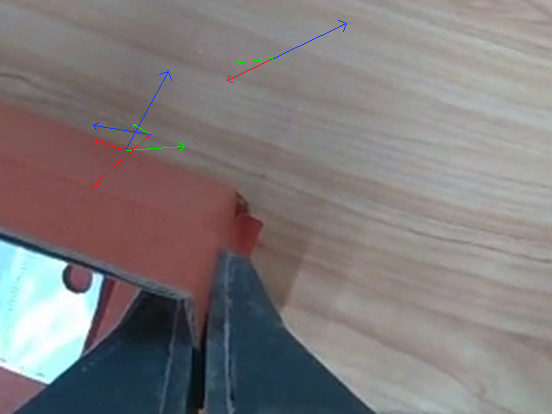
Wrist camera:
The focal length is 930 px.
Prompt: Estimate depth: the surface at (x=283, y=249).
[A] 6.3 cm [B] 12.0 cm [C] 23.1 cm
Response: [C]

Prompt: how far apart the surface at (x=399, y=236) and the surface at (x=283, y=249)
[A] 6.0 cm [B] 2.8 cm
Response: [B]

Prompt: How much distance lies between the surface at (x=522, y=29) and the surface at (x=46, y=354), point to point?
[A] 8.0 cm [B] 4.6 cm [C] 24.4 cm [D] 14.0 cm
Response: [D]

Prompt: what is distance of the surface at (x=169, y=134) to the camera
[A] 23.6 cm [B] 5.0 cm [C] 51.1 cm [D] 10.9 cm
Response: [A]

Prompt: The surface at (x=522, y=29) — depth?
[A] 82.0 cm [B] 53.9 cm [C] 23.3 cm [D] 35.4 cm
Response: [C]

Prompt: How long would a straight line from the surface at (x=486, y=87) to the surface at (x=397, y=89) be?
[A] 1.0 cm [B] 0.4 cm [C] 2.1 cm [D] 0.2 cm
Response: [C]

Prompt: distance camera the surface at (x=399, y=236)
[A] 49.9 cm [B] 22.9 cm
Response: [B]

